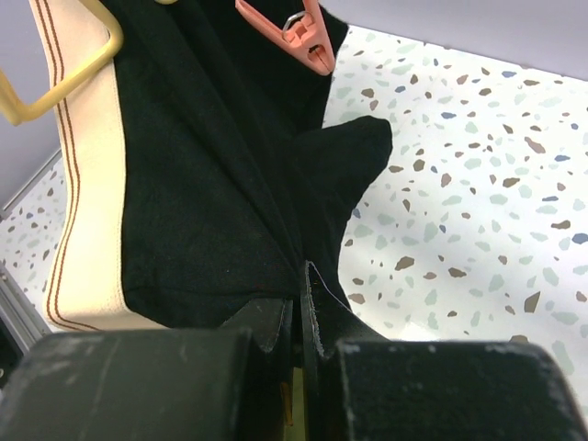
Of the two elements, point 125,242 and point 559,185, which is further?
point 559,185

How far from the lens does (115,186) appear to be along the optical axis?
0.138 m

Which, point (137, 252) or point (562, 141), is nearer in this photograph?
point (137, 252)

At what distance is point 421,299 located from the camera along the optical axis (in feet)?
1.352

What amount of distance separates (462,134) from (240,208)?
0.435 meters

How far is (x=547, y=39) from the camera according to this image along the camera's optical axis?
45.7cm

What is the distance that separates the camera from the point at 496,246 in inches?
16.20

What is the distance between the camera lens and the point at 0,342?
0.557 metres

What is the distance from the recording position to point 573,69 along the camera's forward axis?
46.4 centimetres

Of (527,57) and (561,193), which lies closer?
(561,193)

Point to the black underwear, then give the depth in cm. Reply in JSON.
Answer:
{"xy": [211, 184], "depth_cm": 14.1}

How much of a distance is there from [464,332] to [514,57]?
0.391m

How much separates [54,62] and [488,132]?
1.576 ft

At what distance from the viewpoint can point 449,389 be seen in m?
0.031

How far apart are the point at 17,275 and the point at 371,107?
65.9 centimetres

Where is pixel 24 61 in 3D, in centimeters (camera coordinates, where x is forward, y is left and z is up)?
(67.9, 52.6, 31.4)

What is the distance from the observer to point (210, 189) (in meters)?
0.140

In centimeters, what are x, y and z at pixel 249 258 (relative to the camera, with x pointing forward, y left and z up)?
(13.2, 1.9, -1.2)
